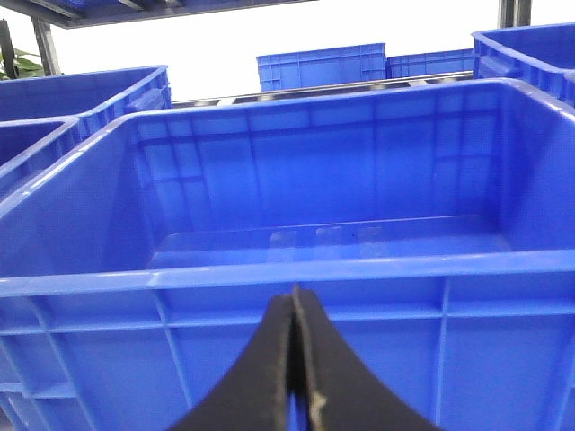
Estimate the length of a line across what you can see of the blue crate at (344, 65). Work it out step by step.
Physical size ≈ 39.6 cm
Opposite edges: (258, 74), (384, 60)
Size in the image = √((384 - 258)² + (74 - 60)²) = 127 px
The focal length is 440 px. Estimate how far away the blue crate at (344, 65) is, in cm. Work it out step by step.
Distance from the camera = focal length × physical size / size in the image = 440 × 39.6 / 127 = 137.2 cm
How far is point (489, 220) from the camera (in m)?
0.496
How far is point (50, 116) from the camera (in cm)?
83.7
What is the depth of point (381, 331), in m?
0.215
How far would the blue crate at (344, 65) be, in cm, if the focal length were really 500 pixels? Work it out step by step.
Distance from the camera = focal length × physical size / size in the image = 500 × 39.6 / 127 = 155.9 cm
